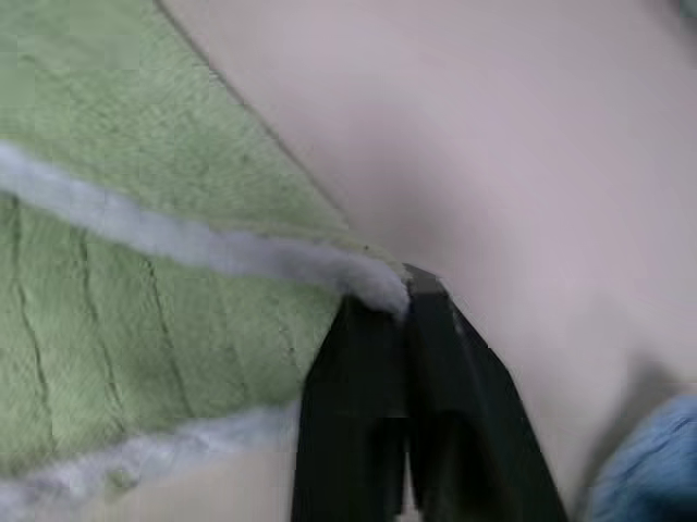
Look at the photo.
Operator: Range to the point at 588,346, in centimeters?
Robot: Close to 13.2 centimeters.
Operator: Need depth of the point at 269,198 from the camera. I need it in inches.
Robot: It's 4.0 inches away.
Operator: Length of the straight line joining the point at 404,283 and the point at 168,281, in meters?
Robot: About 0.054 meters apart.
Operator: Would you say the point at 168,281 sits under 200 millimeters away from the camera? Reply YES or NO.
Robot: YES
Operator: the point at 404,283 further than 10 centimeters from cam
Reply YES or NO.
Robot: NO
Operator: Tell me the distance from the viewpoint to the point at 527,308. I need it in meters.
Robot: It's about 0.131 meters away.
